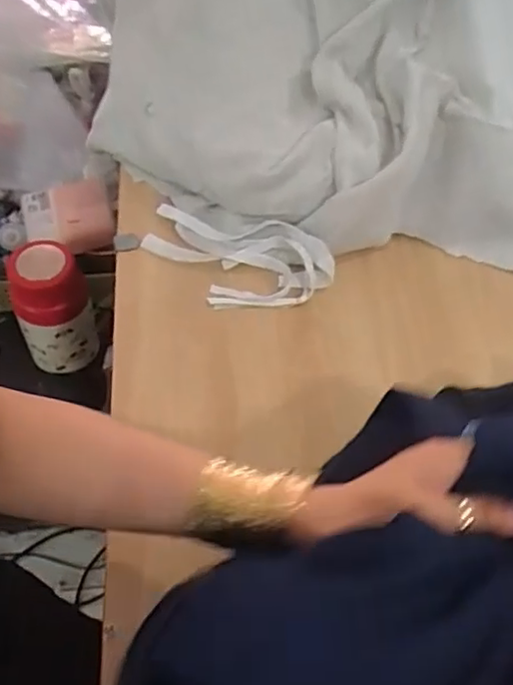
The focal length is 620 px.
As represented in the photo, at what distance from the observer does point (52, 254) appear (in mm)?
805

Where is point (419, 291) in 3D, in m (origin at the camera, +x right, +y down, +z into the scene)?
(0.157, -0.049, 0.592)

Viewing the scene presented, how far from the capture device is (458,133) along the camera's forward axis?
561mm

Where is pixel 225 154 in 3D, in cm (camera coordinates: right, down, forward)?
(-3.0, -18.1, 59.1)

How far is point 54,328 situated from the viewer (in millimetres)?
842

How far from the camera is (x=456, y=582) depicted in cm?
29.2

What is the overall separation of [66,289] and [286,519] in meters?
0.51

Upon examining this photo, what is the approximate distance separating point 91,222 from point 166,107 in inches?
12.58

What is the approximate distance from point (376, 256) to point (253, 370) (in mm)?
179

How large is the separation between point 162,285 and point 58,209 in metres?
0.39

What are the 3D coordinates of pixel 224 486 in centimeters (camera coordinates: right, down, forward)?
(-1.9, 8.5, 36.7)

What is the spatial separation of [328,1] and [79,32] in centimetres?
49.2

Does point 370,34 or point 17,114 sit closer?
point 370,34

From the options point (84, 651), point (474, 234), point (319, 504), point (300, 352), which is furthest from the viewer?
point (474, 234)

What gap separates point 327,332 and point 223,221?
0.16 meters

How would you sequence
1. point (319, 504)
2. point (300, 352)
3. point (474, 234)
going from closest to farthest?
1. point (319, 504)
2. point (300, 352)
3. point (474, 234)

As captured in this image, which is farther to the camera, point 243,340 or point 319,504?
point 243,340

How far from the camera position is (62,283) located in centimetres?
77.5

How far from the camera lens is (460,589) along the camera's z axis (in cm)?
29.1

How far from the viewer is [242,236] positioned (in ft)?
2.01

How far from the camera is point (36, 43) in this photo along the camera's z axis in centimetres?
98.0

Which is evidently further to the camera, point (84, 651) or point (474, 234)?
point (474, 234)

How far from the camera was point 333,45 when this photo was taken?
0.59 meters
